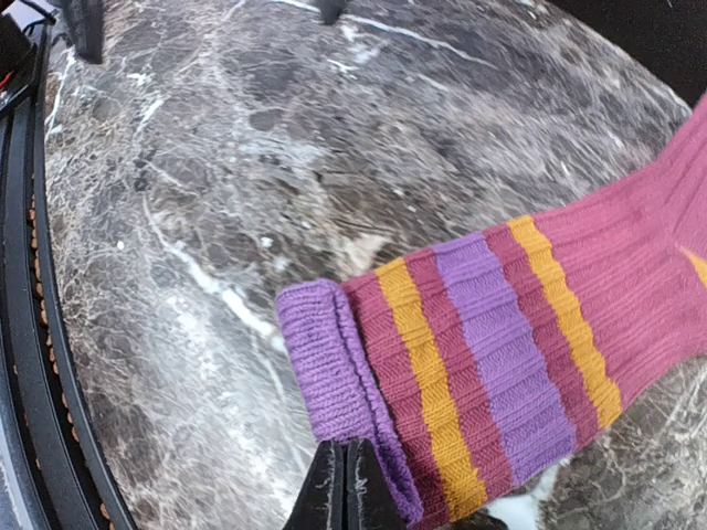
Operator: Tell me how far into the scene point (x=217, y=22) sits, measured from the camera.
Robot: 222 mm
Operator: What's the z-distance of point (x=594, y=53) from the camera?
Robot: 168 mm
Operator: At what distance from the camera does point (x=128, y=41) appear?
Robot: 239 mm
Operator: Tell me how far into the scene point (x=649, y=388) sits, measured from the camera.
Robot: 97 mm
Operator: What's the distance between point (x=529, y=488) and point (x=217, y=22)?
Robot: 311 mm
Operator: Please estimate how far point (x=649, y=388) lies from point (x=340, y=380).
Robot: 108 mm
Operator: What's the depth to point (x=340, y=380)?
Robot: 103 mm
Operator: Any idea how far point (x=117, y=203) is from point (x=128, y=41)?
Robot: 186 mm
